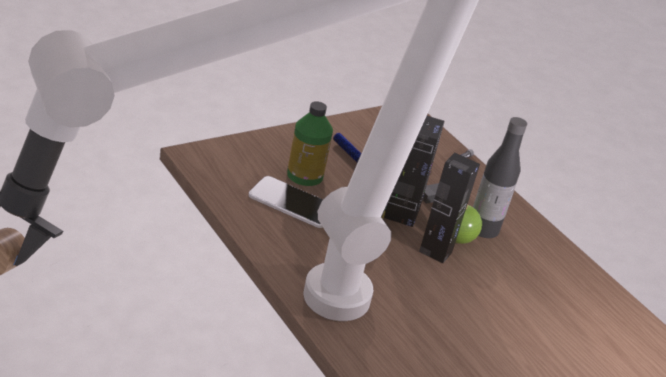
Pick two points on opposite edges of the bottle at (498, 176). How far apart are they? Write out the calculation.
Real size ≈ 5.8 cm
Edges: (484, 171), (516, 182)
Size in pixels = √((516 - 484)² + (182 - 171)²) = 34 px
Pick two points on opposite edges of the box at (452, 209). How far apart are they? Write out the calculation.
Real size ≈ 5.5 cm
Edges: (432, 203), (464, 213)
Size in pixels = √((464 - 432)² + (213 - 203)²) = 34 px
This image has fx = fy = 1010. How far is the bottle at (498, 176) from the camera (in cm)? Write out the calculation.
Depth = focal length × real size / size in pixels = 1010 × 5.8 / 34 = 172.3 cm
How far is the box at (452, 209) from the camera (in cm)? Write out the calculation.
Depth = focal length × real size / size in pixels = 1010 × 5.5 / 34 = 163.4 cm
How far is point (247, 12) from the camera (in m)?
1.224
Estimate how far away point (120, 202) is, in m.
3.137
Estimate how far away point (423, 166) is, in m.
1.737
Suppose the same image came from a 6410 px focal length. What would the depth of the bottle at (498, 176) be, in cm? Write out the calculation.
Depth = focal length × real size / size in pixels = 6410 × 5.8 / 34 = 1093.5 cm
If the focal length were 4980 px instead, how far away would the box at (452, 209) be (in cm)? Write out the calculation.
Depth = focal length × real size / size in pixels = 4980 × 5.5 / 34 = 805.6 cm
